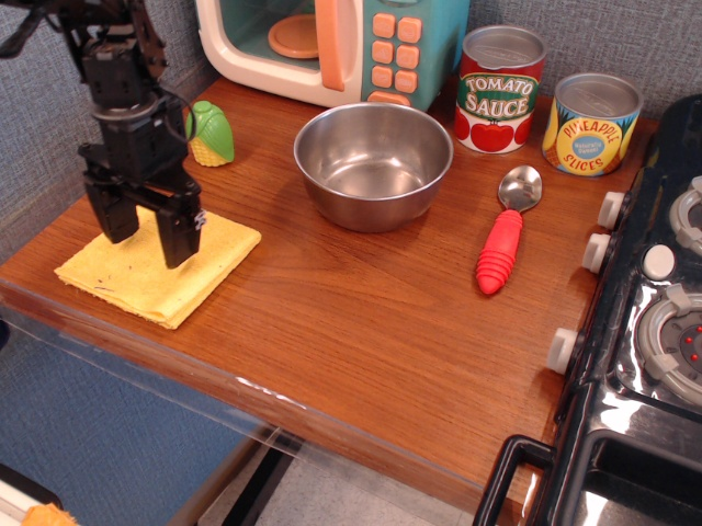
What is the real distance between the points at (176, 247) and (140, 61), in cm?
11.8
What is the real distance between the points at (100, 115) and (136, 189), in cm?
6.6
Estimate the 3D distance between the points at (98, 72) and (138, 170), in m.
0.064
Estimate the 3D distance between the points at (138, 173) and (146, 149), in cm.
1.6
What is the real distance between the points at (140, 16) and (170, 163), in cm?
10.0
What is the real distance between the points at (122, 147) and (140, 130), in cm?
1.7
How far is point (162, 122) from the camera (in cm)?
42.2
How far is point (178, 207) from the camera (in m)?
0.425
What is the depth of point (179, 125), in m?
0.436
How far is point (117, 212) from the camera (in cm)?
47.2
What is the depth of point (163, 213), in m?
0.424
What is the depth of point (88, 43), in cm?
40.0
